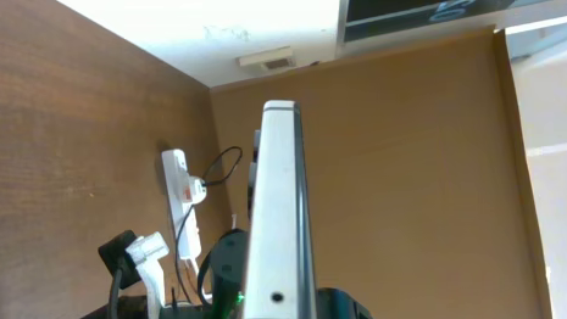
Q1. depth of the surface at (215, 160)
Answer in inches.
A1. It's about 42.3 inches away.

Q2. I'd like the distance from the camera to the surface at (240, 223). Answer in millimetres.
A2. Around 1134 millimetres.

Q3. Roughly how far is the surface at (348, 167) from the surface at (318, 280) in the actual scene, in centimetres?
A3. I get 32.6 centimetres.

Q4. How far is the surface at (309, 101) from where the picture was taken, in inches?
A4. 43.6 inches.

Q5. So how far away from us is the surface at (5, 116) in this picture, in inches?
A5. 15.4 inches from the camera.

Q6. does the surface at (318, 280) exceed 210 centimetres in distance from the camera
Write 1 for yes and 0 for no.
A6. 0

